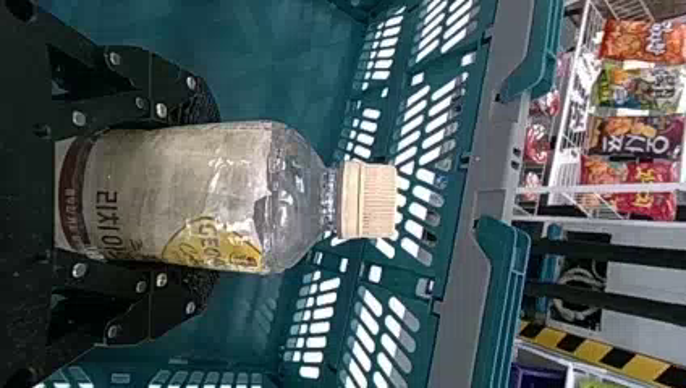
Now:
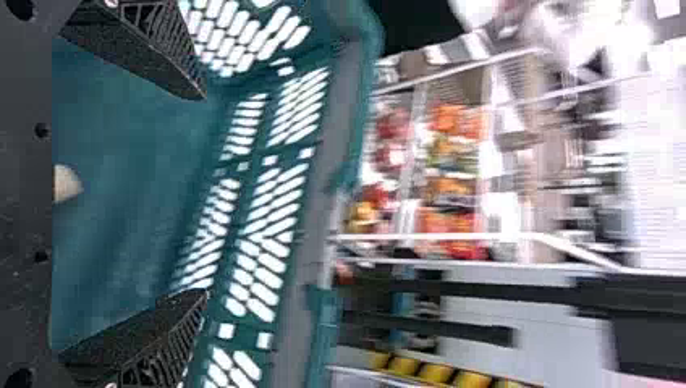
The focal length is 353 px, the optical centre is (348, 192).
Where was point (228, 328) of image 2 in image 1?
[377, 271]
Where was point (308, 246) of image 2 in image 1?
[481, 171]
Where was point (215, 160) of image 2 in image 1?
[350, 92]
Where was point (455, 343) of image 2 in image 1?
[622, 320]
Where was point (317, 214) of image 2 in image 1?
[494, 128]
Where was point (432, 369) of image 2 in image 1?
[591, 346]
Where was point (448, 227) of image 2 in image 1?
[624, 178]
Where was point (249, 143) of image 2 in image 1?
[388, 65]
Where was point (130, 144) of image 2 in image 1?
[269, 81]
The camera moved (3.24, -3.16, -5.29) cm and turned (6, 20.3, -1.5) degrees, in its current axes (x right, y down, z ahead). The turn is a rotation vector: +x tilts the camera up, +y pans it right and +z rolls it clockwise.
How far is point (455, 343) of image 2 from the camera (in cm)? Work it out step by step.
In image 1: (622, 320)
Lens distortion: small
Without the rotation = (622, 320) rotated by (-6, -20.3, 1.5) degrees = (463, 342)
Shift in x = 463 - 455 = 8 px, too small to triangulate
Depth ~ 186.4 cm
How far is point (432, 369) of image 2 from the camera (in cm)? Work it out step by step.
In image 1: (591, 346)
Lens distortion: small
Without the rotation = (591, 346) rotated by (-6, -20.3, 1.5) degrees = (441, 369)
Shift in x = 441 - 432 = 9 px, too small to triangulate
Depth ~ 184.3 cm
